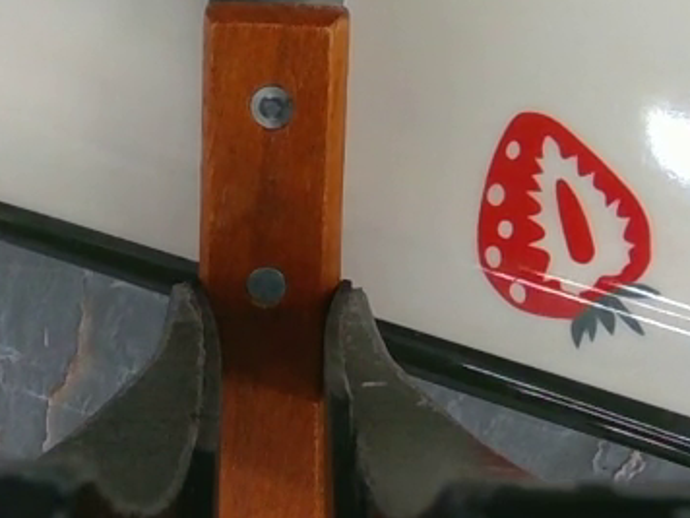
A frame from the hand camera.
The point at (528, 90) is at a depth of 15 cm.
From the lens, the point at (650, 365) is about 16 cm away.
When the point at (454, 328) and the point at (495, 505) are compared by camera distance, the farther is the point at (454, 328).
